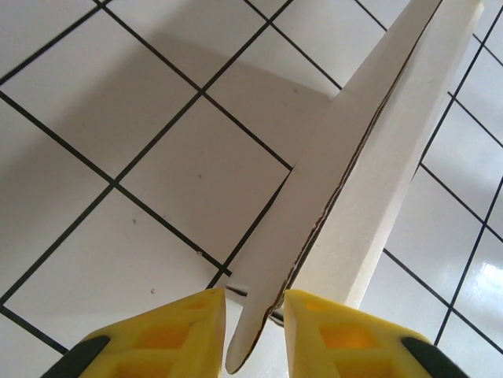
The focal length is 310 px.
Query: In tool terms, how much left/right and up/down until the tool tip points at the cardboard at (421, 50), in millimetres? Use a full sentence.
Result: For the TCP to aim directly at the cardboard at (421, 50), the required in-plane correction is 77 millimetres right and 67 millimetres up.
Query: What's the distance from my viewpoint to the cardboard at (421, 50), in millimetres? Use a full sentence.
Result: From where the picture was taken, the cardboard at (421, 50) is about 142 millimetres away.
